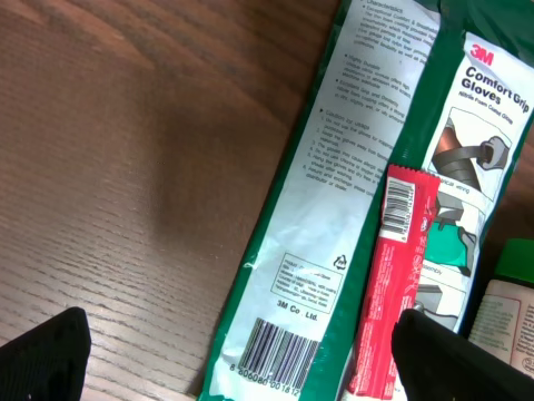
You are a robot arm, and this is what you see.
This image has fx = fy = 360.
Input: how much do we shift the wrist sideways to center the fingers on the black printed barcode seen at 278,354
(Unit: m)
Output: 0.022 meters right
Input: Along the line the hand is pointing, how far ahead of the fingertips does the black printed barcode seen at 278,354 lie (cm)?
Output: about 6.6 centimeters
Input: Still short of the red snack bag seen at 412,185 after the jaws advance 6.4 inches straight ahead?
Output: no
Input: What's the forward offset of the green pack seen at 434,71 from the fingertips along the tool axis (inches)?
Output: about 5.6 inches
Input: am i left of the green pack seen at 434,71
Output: yes
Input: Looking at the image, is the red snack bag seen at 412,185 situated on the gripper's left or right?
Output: right
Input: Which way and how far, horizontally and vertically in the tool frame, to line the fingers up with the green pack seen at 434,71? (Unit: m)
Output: 0.110 meters right, then 0.049 meters up
